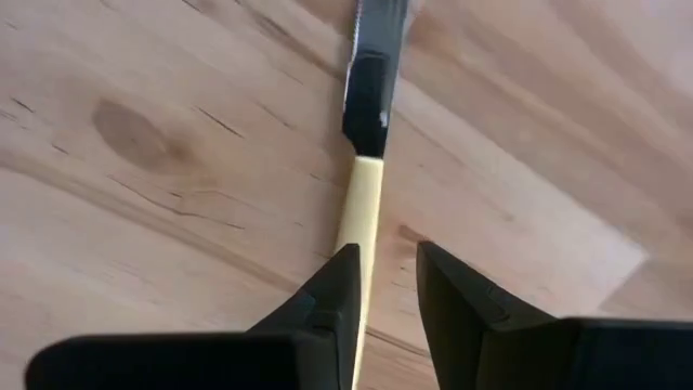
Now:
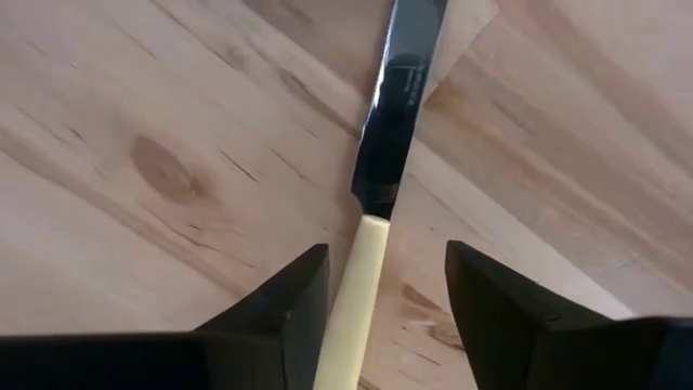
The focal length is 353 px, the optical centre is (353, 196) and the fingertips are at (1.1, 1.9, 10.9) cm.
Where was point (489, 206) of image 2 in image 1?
[474, 137]
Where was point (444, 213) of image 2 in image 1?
[433, 150]
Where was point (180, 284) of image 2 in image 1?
[164, 261]
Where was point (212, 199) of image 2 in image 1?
[194, 162]
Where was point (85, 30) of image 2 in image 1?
out of view
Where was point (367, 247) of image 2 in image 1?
[364, 188]
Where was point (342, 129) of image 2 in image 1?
[325, 72]
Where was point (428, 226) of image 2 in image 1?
[418, 163]
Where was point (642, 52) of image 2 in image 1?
out of view
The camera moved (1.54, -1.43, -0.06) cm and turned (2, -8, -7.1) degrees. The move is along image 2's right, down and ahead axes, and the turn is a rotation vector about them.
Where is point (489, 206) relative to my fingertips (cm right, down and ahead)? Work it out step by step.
In image 1: (474, 137)
Lens distortion: small
Without the rotation = (474, 137) rotated by (-2, 8, 7.1) degrees = (538, 166)
Parallax in x = 538 - 489 = 49 px
Pixels from centre = 538 - 353 = 185 px
Depth = (focal length * move right - pixels from centre * move ahead) / parallax = (353 * 1.54 - 185 * (-0.06)) / 49 = (543.62 - (-11.1)) / 49 = 554.72 / 49 = 11.3 cm
Right of the camera = (x - centre x) * depth / focal length = (489 - 353) * 11.3 / 353 = 4.4 cm
Down from the camera = (y - centre y) * depth / focal length = (206 - 196) * 11.3 / 353 = 0.3 cm
Offset = (right, down, depth) - fingertips = (4.4, 0.3, 11.3) - (1.1, 1.9, 10.9) = (3.3, -1.6, 0.4) cm
Between the fingers? maybe
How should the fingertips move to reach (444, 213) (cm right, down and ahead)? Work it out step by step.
In image 1: (433, 150)
Lens distortion: small
Without the rotation = (433, 150) rotated by (-2, 8, 7.1) degrees = (491, 174)
Parallax in x = 491 - 444 = 47 px
Pixels from centre = 491 - 353 = 138 px
Depth = (focal length * move right - pixels from centre * move ahead) / parallax = (353 * 1.54 - 138 * (-0.06)) / 47 = (543.62 - (-8.28)) / 47 = 551.9 / 47 = 11.7 cm
Right of the camera = (x - centre x) * depth / focal length = (444 - 353) * 11.7 / 353 = 3.0 cm
Down from the camera = (y - centre y) * depth / focal length = (213 - 196) * 11.7 / 353 = 0.6 cm
Offset = (right, down, depth) - fingertips = (3.0, 0.6, 11.7) - (1.1, 1.9, 10.9) = (1.9, -1.3, 0.8) cm
Between the fingers? maybe
